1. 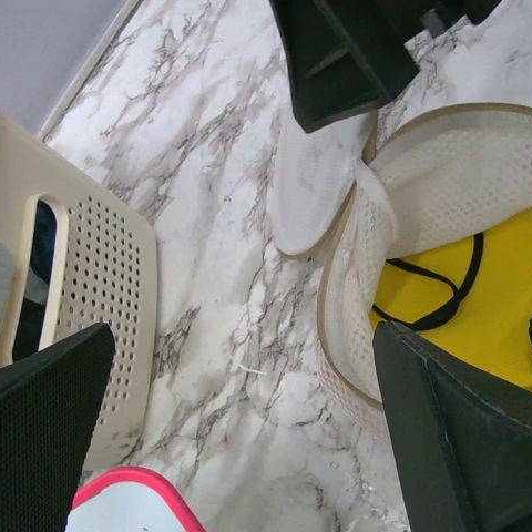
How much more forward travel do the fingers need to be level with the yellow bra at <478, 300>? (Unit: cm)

7.5 cm

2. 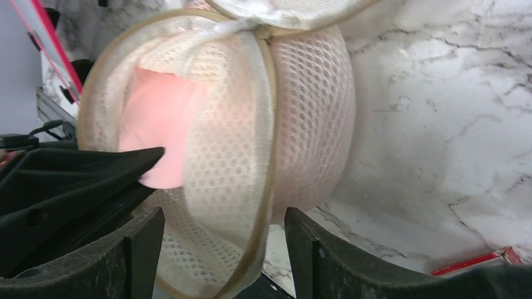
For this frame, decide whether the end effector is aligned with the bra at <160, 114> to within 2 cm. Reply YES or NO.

NO

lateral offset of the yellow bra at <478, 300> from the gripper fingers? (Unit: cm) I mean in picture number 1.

12.5 cm to the right

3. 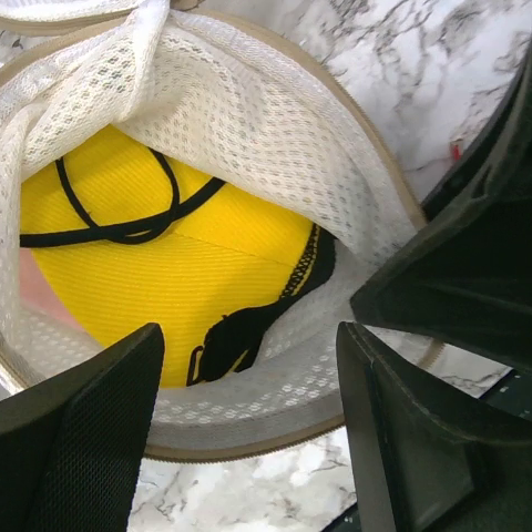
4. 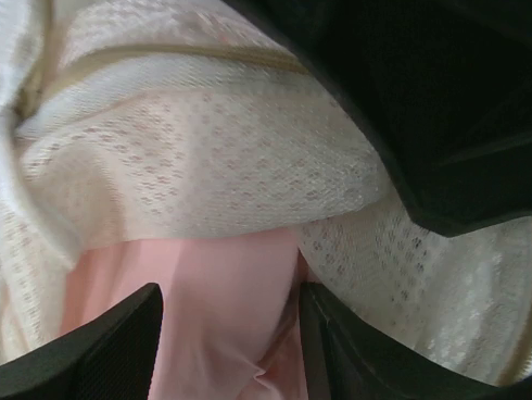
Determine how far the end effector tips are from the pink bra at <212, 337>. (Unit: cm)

1.5 cm

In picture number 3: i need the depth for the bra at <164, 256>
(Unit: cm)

19.2 cm

